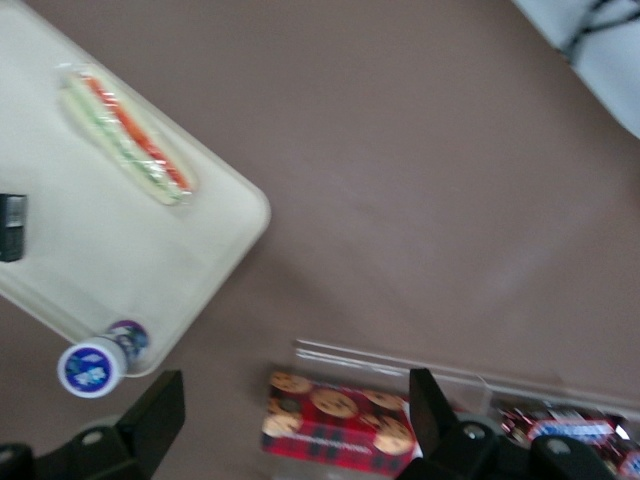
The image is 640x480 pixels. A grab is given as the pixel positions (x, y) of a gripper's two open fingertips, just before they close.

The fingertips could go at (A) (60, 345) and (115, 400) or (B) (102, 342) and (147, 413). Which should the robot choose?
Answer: A

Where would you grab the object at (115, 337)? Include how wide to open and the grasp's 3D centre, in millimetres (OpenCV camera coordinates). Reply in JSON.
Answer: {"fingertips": [[80, 330], [129, 386]], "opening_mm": 77, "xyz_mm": [-226, 122, 393]}

